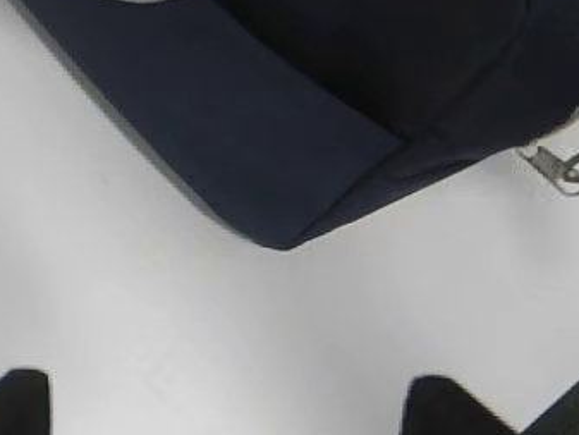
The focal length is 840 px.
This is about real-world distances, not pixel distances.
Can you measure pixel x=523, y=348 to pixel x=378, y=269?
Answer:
~7.4 cm
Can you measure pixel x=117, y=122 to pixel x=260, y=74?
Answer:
~10.5 cm
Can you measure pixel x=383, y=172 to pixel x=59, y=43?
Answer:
~14.7 cm
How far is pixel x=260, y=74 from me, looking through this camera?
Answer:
~25.8 cm
